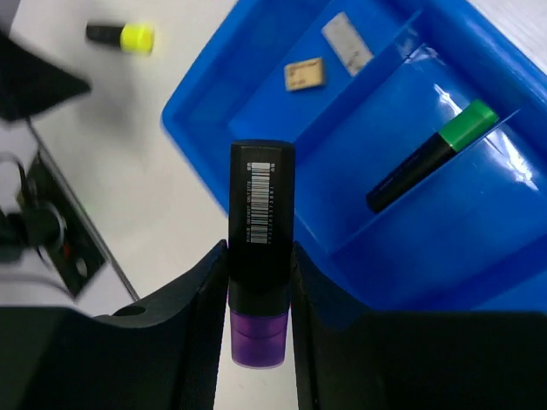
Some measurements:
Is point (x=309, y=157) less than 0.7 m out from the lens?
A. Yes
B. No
A.
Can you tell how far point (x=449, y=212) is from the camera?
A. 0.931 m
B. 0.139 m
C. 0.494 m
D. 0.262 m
D.
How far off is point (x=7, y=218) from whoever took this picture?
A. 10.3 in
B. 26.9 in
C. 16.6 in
C.
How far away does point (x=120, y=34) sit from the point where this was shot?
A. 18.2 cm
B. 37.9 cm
B.
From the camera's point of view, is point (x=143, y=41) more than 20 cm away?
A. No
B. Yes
B.
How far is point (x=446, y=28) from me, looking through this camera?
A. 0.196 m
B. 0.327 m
A.
